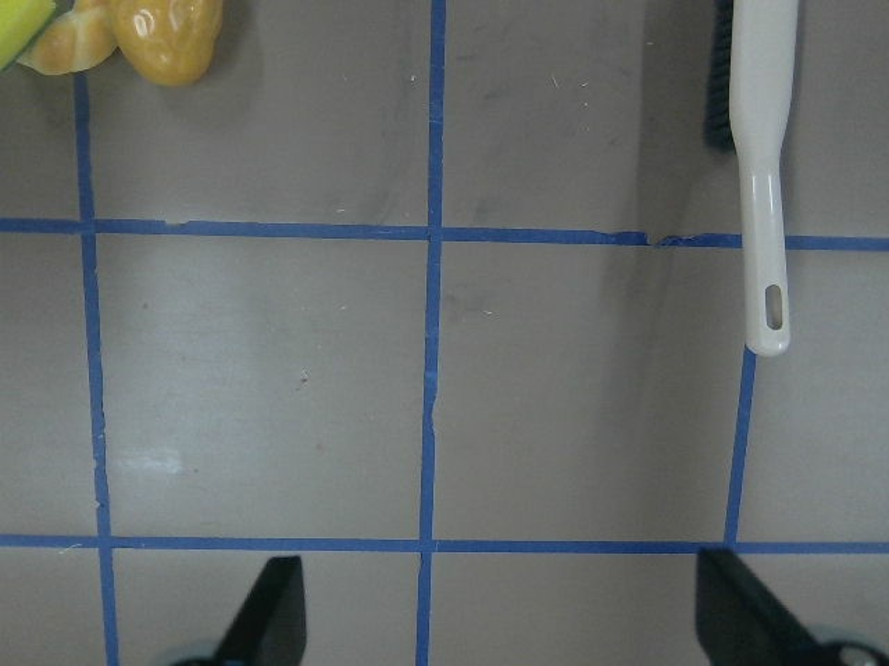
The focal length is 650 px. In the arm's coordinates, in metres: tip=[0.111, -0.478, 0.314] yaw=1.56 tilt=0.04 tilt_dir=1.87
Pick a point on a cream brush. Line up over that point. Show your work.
Cream brush: at (764, 151)
Where the gripper would land: (452, 373)
Offset right in the image ≈ 0.195 m
Offset up in the image ≈ 0.146 m
Image right, in the arm's axes = (cos(yaw), sin(yaw)) = (cos(1.56), sin(1.56)) = (0.011, 1.000)
Image up, in the arm's axes = (-sin(yaw), cos(yaw)) = (-1.000, 0.011)
Move = offset right × image right + offset up × image up = 0.195 × (0.011, 1.000) + 0.146 × (-1.000, 0.011) = (-0.144, 0.197) m
New position = tip + move = (0.111, -0.478) + (-0.144, 0.197) = (-0.033, -0.281) m
Distance to move = √((-0.144)² + 0.197²) = 0.244 m
Already lined up (within 0.02 m)? 0.244 ≥ 0.02, so no
